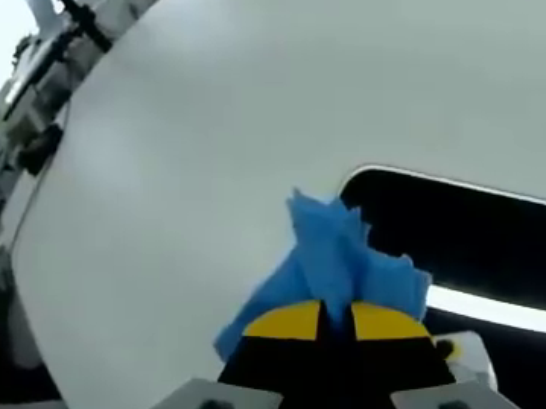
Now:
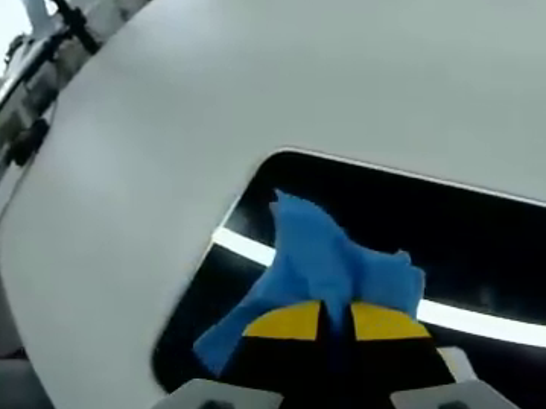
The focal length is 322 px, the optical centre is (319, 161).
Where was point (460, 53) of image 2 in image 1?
[531, 51]
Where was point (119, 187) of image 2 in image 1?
[146, 205]
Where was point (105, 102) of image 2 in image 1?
[121, 103]
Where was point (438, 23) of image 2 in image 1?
[500, 15]
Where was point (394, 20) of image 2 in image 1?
[452, 10]
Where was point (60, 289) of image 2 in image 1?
[84, 322]
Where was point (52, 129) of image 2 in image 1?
[66, 134]
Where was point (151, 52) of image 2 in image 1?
[169, 46]
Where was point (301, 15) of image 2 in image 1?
[343, 3]
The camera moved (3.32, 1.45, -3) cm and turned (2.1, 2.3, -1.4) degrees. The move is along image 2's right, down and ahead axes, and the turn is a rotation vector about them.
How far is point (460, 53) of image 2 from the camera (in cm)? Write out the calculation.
Same point in image 1: (531, 51)
Lens distortion: too large to triangulate
Depth by eye ≈ 20.9 cm
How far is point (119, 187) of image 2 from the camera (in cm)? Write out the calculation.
Same point in image 1: (146, 205)
Lens distortion: too large to triangulate
Depth by eye ≈ 23.7 cm
